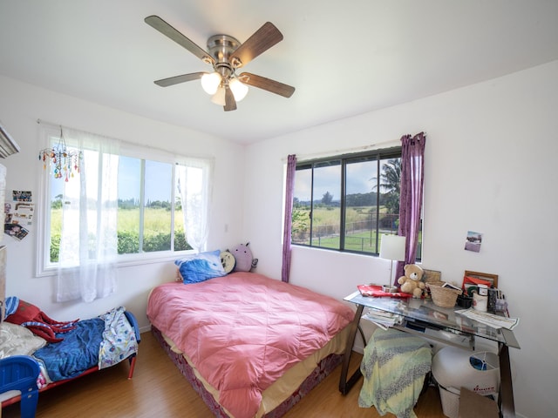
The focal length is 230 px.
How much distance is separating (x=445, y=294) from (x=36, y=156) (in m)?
3.79

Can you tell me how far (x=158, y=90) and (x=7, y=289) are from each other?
7.38 ft

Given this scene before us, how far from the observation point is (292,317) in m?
2.04

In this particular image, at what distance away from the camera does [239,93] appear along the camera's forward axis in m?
1.63

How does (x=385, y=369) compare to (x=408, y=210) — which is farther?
(x=408, y=210)

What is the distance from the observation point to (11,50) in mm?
1709

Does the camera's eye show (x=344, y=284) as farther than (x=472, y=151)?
Yes

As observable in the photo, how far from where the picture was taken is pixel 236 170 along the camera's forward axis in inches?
152

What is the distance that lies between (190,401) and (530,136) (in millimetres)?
3275

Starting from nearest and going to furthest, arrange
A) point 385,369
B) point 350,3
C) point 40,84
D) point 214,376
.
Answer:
point 350,3 → point 214,376 → point 385,369 → point 40,84

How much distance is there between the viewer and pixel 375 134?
8.26 ft

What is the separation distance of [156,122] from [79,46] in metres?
1.34

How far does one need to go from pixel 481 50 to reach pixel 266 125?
2.12 m

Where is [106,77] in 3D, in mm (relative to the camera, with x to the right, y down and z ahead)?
(-1472, -1129, 2000)

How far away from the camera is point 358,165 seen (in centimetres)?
276

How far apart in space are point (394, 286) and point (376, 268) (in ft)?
0.77

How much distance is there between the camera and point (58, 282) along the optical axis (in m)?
2.28

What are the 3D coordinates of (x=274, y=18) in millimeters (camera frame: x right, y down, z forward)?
(-28, -1120, 1376)

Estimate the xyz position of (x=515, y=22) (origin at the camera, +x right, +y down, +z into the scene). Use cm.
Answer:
(137, -108, 136)

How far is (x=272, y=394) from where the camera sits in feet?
5.04

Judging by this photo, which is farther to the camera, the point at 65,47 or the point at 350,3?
the point at 65,47

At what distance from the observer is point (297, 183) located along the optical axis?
11.1 ft

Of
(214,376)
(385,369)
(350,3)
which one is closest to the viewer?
(350,3)
